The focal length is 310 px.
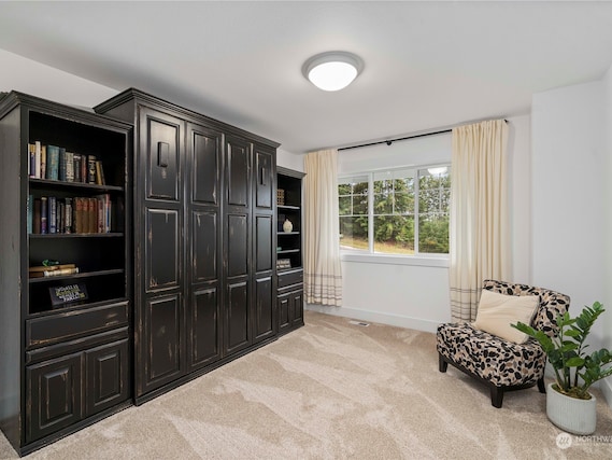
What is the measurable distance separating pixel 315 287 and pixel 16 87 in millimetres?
3960

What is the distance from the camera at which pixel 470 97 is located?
3.00m

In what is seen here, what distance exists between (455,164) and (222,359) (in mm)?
3373

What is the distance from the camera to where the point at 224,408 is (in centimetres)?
224

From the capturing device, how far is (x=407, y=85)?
2.71m

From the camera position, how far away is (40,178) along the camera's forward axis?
189cm

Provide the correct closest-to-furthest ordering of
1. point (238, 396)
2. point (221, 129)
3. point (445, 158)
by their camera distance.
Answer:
point (238, 396) → point (221, 129) → point (445, 158)

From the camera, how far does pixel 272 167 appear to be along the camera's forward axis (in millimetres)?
3674

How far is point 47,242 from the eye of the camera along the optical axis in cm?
216

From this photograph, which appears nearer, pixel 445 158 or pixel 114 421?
pixel 114 421

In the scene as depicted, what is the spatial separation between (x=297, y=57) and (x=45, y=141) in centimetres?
194

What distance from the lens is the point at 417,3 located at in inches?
67.8

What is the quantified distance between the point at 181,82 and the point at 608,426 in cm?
396

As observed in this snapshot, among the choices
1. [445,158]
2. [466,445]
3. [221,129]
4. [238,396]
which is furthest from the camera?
[445,158]

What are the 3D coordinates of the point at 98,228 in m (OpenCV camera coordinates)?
(-1.53, -0.01, 2.23)

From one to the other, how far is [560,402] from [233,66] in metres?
3.22

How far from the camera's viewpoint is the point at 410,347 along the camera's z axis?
3501 mm

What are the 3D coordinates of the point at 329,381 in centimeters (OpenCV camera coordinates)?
(20, 130, 269)

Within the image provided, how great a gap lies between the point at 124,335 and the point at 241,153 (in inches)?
77.3

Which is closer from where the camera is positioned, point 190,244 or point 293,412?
point 293,412

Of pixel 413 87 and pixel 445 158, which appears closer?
pixel 413 87

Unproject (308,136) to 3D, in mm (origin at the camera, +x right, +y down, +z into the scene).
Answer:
(18, -1246, 4170)

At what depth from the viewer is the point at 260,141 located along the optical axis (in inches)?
136
